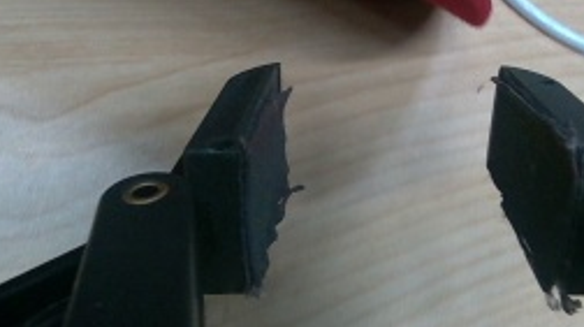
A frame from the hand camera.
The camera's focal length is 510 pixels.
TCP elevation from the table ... 3.3 cm
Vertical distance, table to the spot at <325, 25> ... 0.0 cm
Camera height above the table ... 12.8 cm
